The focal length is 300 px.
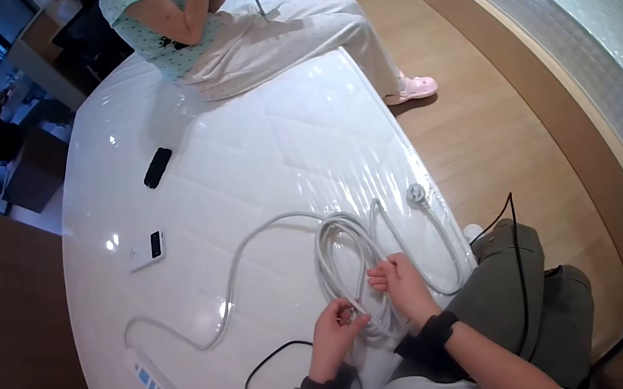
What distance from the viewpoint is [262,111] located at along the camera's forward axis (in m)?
0.707

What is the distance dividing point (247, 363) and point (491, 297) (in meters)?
0.446

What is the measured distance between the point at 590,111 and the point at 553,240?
1.593 ft

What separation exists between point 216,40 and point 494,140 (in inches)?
38.24

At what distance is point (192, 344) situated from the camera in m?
0.550

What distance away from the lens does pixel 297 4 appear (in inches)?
30.56

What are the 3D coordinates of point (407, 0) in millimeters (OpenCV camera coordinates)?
(474, -1109, 1388)

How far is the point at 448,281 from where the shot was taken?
0.470 metres

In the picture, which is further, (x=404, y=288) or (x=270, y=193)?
(x=270, y=193)

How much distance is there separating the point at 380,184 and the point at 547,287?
383 mm

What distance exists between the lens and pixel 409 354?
39.3cm

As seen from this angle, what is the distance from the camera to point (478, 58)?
112.3 centimetres

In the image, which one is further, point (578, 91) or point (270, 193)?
point (578, 91)

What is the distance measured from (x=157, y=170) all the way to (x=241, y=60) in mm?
351

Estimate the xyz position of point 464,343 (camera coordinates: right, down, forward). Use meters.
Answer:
(0.177, 0.175, 0.292)

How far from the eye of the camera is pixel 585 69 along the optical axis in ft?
2.086

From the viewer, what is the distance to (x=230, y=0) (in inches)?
38.79

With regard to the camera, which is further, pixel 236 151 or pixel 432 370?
pixel 236 151

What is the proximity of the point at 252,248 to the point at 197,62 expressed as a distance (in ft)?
1.580

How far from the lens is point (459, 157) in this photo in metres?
0.975

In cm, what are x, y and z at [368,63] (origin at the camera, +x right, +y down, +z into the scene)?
(14.8, -38.0, 80.6)
